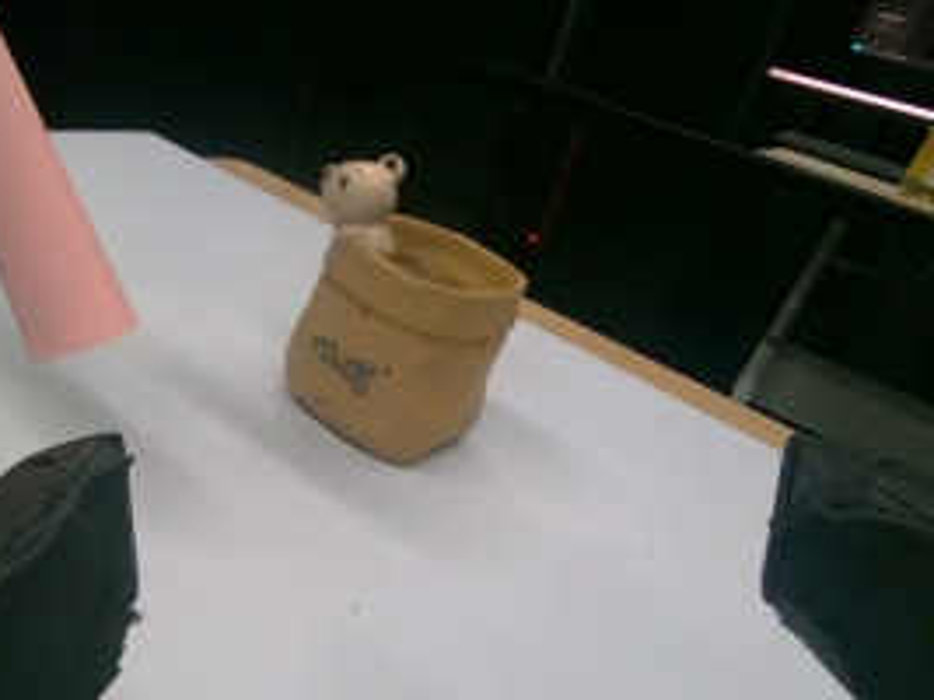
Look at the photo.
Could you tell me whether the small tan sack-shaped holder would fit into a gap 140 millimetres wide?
yes

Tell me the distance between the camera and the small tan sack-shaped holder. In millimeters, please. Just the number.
274

